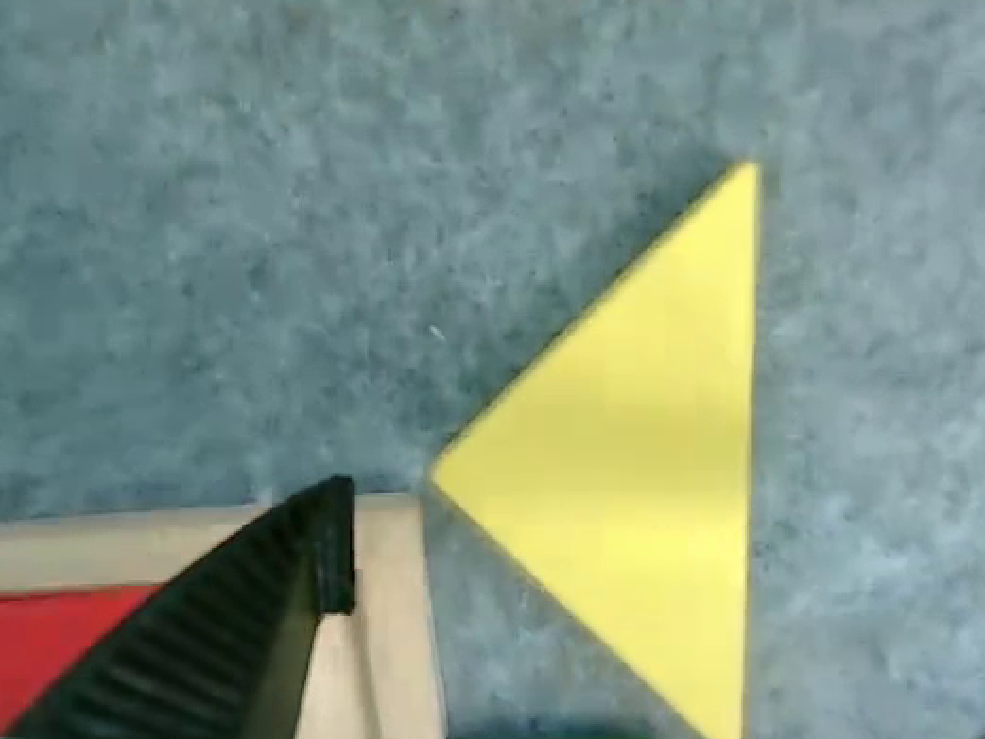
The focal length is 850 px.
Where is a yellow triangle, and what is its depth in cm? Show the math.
Position in the image: (639, 439)
Edge pixels: (442, 454), (751, 464)
Apparent span = sqrt((751 - 442)**2 + (464 - 454)**2) = 309 px
Physical span ~ 5.1 cm
Depth = focal length * physical span / apparent span = 850 * 5.1 / 309 = 14.0 cm
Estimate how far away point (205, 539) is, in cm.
14.7
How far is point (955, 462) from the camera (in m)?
0.140
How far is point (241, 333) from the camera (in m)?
0.150
